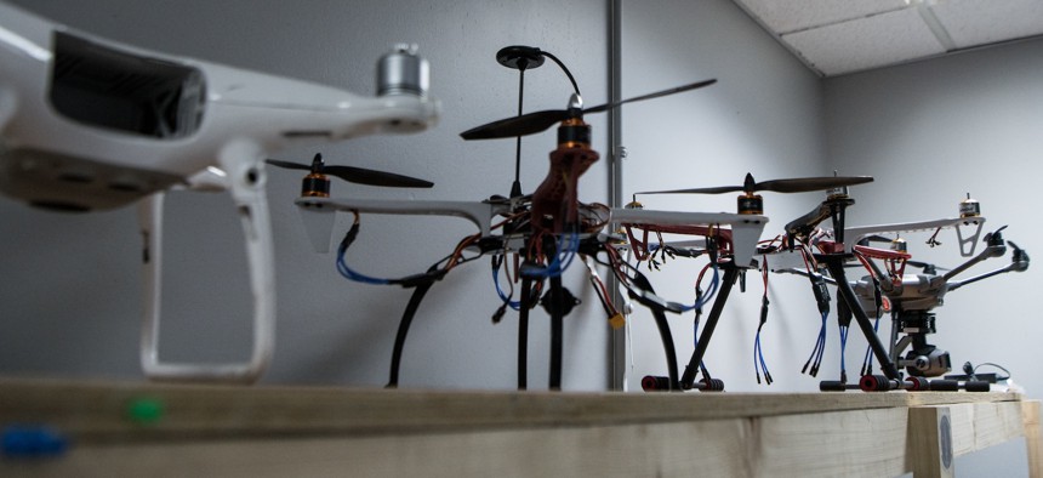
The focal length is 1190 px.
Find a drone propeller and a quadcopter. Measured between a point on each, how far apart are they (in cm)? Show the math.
Drone propeller: at (559, 115), depth ≈ 86.1 cm
Quadcopter: at (533, 228), depth ≈ 89.4 cm
Gap across the image ≈ 8.3 cm
Depth gap = 89.4 − 86.1 = 3.3 cm
Total distance = √(gap across the image² + depth gap²) = √(8.3² + 3.3²) = 8.9 cm
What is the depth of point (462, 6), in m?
1.23
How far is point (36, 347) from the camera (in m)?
0.85
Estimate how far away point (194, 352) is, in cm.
93.3
